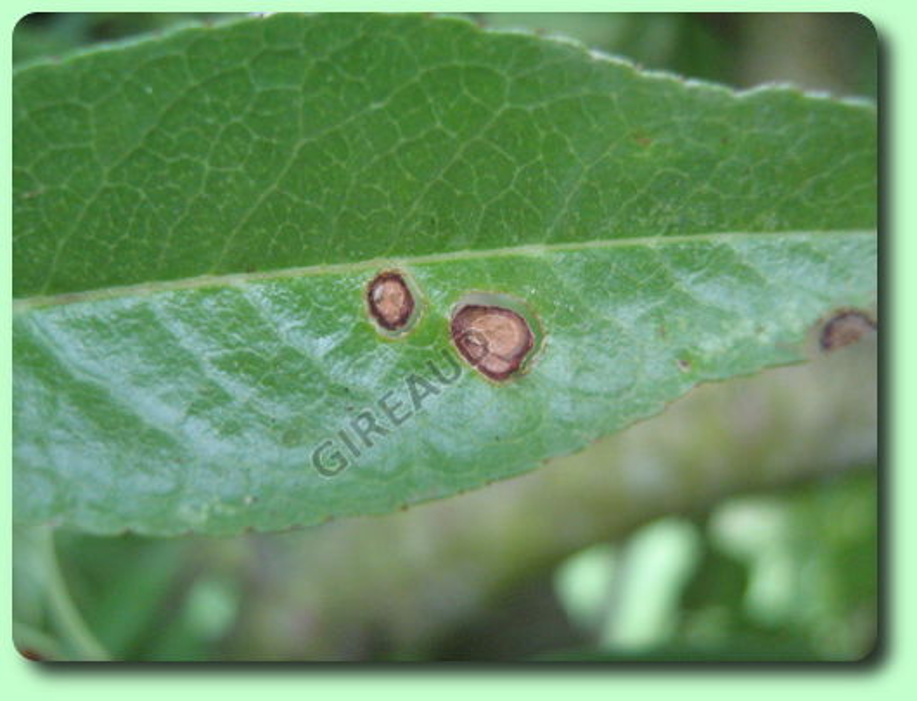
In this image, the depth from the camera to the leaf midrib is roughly 10 centimeters.
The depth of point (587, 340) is 10 centimeters.
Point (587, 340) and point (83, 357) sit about 3 centimeters from each other.
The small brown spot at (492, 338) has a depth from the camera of 10 centimeters.
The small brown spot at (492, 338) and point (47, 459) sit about 3 centimeters from each other.
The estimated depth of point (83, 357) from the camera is 10 centimeters.
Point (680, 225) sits 10 centimeters from the camera.
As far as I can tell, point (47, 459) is 10 centimeters from the camera.
